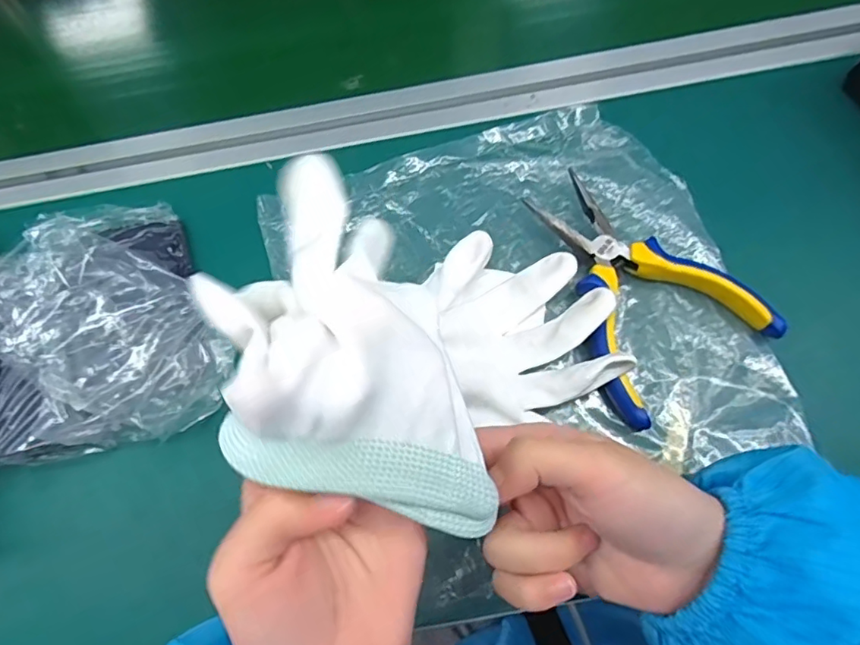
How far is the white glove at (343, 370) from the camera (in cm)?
18.4
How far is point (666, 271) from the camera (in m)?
0.312
